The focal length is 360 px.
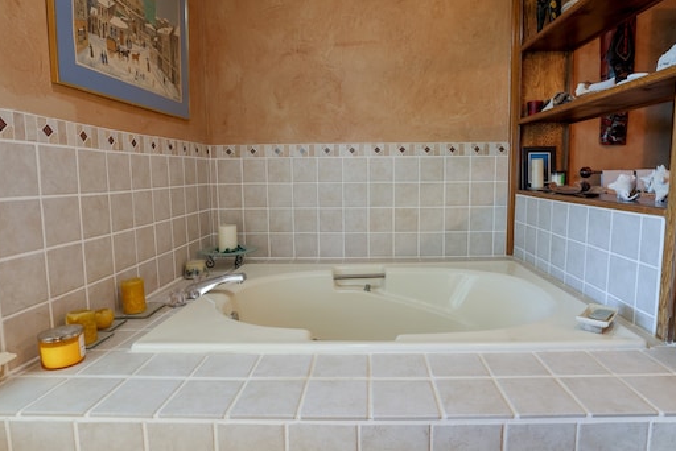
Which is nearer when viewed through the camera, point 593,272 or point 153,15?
point 593,272

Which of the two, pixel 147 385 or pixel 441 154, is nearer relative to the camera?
pixel 147 385

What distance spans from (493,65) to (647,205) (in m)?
1.06

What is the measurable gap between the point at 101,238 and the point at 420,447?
3.43ft

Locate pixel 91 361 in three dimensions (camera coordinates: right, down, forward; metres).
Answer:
(-0.57, 0.32, 0.90)

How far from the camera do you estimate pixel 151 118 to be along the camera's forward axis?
139cm

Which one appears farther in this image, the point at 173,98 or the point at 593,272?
the point at 173,98

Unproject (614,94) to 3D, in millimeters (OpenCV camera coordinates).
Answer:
(806, -382, 980)

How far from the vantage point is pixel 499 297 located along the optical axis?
147 centimetres

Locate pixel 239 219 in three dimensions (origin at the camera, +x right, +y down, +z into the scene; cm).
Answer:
(-49, -3, 187)

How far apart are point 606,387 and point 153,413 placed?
0.87 meters

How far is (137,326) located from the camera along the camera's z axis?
1.11m

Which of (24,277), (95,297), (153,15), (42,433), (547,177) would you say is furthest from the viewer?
(547,177)

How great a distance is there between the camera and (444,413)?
64 cm

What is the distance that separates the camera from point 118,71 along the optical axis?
3.89 feet

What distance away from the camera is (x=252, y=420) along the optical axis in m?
0.66

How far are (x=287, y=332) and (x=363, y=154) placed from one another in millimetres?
1045

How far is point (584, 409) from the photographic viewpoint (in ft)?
2.07

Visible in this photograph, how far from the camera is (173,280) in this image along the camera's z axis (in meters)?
1.54

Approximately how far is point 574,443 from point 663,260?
0.54m

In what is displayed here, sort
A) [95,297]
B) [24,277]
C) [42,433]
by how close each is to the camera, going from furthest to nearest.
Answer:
[95,297] > [24,277] > [42,433]

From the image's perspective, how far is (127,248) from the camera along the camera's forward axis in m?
1.25

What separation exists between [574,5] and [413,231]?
1.10 metres
